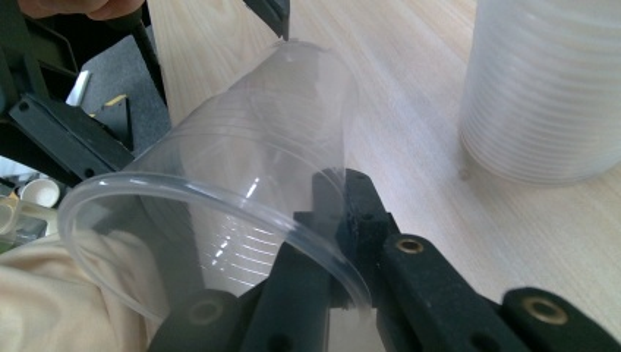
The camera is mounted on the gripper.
Q1. How far off is the spot at pixel column 157, row 107 from whoever took this picture?
A1. 141.2 cm

Q2. How far off is the spot at pixel column 94, row 147 from whoever took this picture?
A2. 8.1 cm

Q3. How far off is the spot at pixel column 495, row 49 from whoever took this picture?
A3. 10.4 cm

Q4. How far off is the spot at pixel column 463, row 235 from whoever took this picture?
A4. 14.7 cm

Q5. How far off is the spot at pixel column 453, row 59 from whoever took this picture?
A5. 18.6 cm

Q6. How far off is the spot at pixel column 153, row 118 from whoever took this picture?
A6. 139.4 cm

Q7. If I'm looking through this camera, how far away is the spot at pixel column 177, row 106?
A7. 25.2 cm

Q8. Give me the direct distance from the spot at pixel column 177, row 106 to the spot at pixel column 94, row 147.
A8. 18.4 cm

